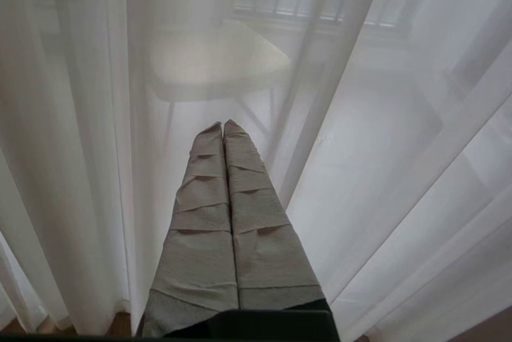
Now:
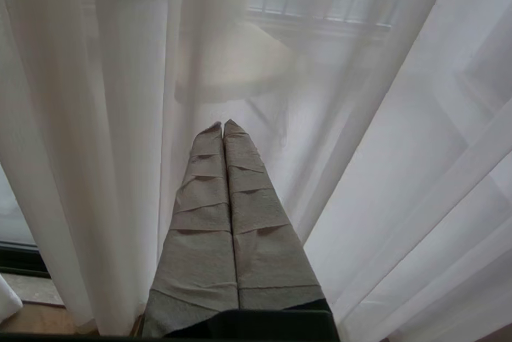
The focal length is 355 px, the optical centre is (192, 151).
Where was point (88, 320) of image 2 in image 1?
[63, 317]
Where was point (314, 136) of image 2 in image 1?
[273, 130]
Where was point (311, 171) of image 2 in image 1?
[273, 165]
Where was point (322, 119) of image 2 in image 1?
[281, 113]
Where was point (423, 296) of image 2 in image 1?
[398, 294]
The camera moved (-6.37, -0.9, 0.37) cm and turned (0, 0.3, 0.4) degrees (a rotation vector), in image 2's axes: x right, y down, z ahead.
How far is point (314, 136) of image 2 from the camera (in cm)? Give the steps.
In image 1: (273, 130)
Lens distortion: small
Without the rotation = (273, 130) rotated by (0, -0.3, -0.4) degrees = (271, 129)
Shift in x = 271 − 314 = -43 px
Pixels from centre = 271 − 192 = 79 px
Depth = (focal length × move right − pixels from centre × move ahead) / shift = (355 × (-6.37) − 79 × 0.37) / (-43) = (-2261.35 − 29.23) / (-43) = -2290.58 / (-43) = 53.3 cm
